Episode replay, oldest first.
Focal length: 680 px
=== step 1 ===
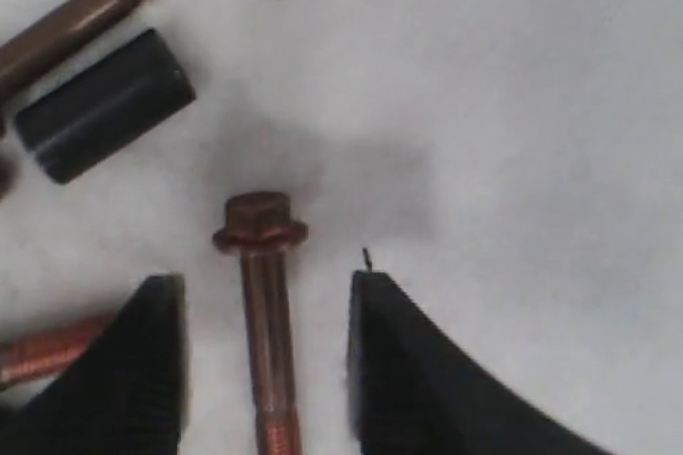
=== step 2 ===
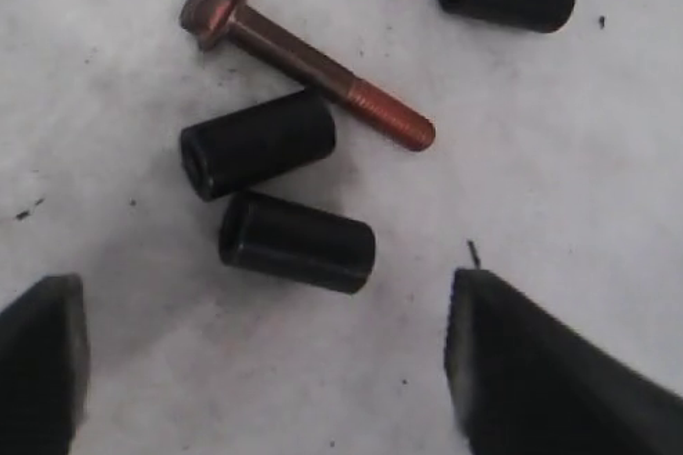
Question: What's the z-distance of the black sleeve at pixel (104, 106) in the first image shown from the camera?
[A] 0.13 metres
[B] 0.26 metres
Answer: [A] 0.13 metres

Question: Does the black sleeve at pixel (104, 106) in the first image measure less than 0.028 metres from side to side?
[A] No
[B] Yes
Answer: [B] Yes

